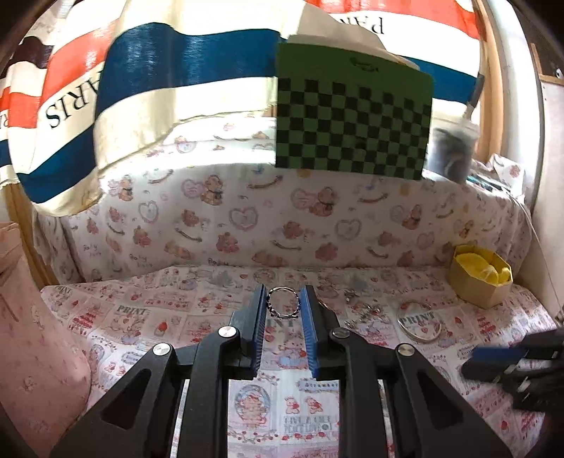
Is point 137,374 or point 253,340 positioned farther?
point 253,340

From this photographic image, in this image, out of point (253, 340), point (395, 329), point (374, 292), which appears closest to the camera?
point (253, 340)

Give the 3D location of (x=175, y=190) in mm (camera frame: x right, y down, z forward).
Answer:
(-128, -54, 237)

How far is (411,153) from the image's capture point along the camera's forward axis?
0.193 m

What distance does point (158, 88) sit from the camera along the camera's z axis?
119mm

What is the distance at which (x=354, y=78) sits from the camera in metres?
0.157

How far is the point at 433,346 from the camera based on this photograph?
164mm

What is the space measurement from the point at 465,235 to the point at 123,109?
0.464 metres

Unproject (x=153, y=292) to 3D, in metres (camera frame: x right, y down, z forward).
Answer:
(-0.167, 0.075, 0.243)

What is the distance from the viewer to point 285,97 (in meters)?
0.170

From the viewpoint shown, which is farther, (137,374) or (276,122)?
(276,122)

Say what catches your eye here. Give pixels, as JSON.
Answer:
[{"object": "beaded silver ring", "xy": [282, 304]}]

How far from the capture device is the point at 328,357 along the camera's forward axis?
0.067 m

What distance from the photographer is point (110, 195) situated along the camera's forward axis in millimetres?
236

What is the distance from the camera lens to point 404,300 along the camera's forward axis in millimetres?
232

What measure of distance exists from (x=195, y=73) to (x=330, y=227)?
0.241 meters

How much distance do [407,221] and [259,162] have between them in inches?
8.14

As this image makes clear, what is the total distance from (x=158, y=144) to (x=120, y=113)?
0.140 feet
